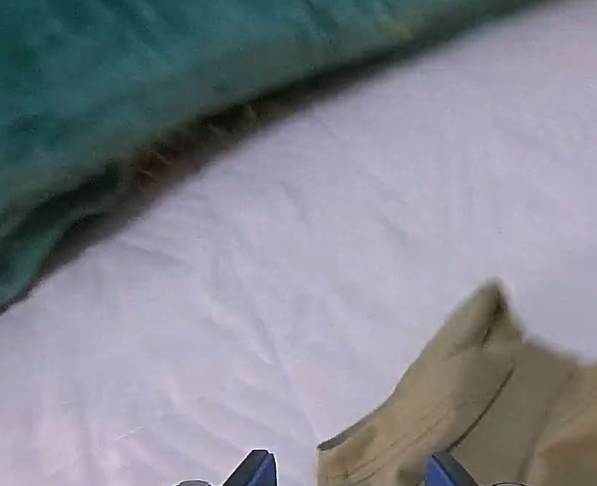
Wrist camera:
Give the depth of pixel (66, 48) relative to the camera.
About 39.6 cm

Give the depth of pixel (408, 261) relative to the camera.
About 35.5 cm

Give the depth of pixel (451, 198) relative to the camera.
About 39.4 cm

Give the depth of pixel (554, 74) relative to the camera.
About 51.4 cm

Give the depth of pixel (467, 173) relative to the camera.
About 41.3 cm

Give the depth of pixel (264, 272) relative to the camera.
About 38.7 cm

